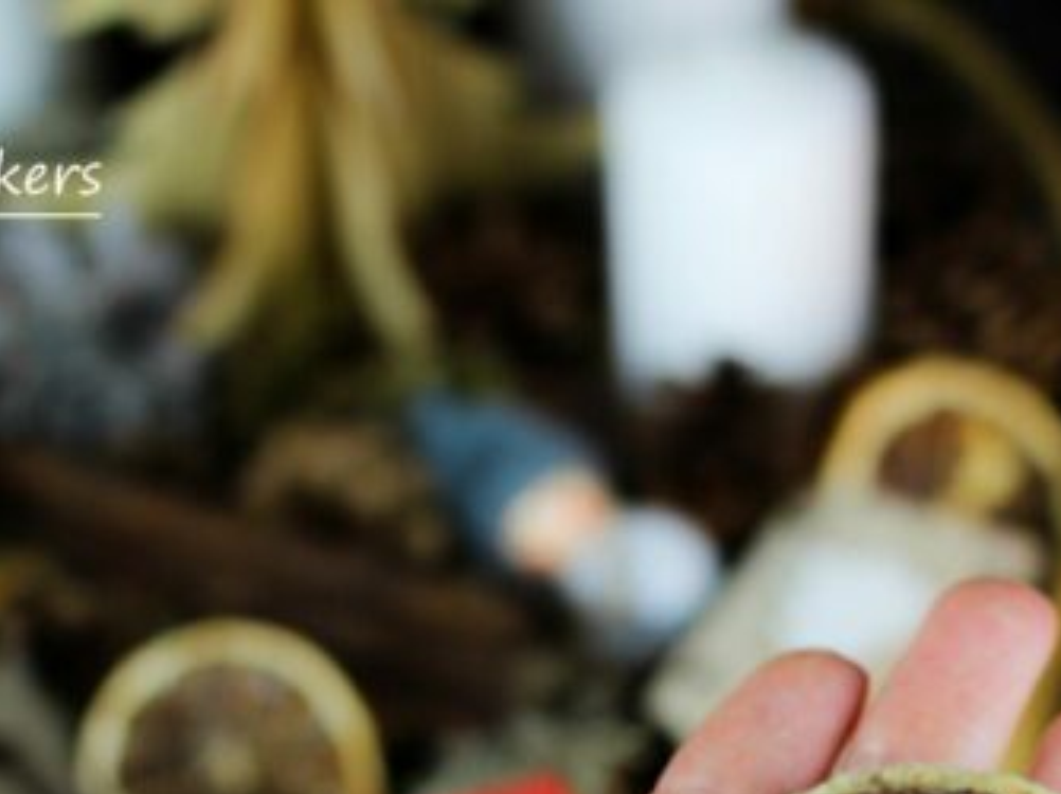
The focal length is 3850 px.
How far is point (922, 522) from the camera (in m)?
0.670
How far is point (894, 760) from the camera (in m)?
0.551
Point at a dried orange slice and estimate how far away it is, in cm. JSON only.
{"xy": [227, 763], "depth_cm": 64.3}
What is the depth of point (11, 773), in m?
0.643
